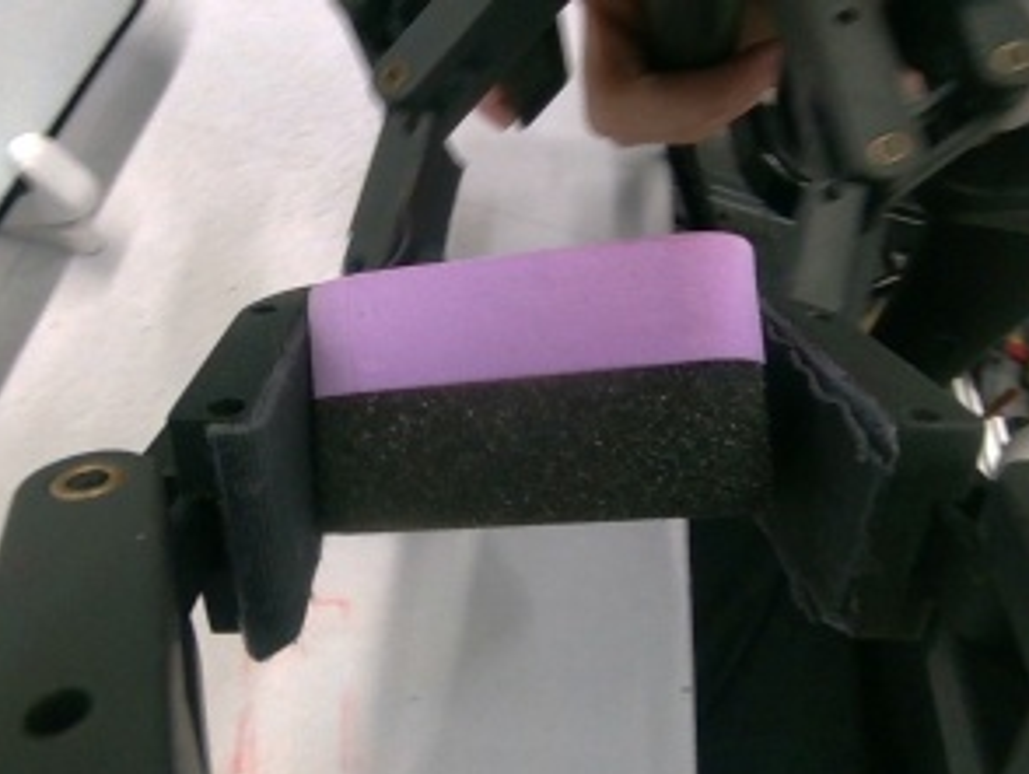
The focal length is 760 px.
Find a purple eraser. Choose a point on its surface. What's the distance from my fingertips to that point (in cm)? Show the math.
Where the fingertips would meet: pixel (520, 387), depth ~ 10.8 cm
Purple eraser: pixel (624, 306), depth ~ 9.4 cm
Ahead = object depth - fingertip depth = 9.4 - 10.8 = -1.4 cm
Right of the fingertips ~ 1.2 cm
Down from the fingertips ~ -1.0 cm
Total distance = sqrt(ahead**2 + right**2 + down**2) = sqrt((-1.4)**2 + 1.2**2 + (-1.0)**2) = 2.1 cm
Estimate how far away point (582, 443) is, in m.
0.097
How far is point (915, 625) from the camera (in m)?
0.086
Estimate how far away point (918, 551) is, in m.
0.083
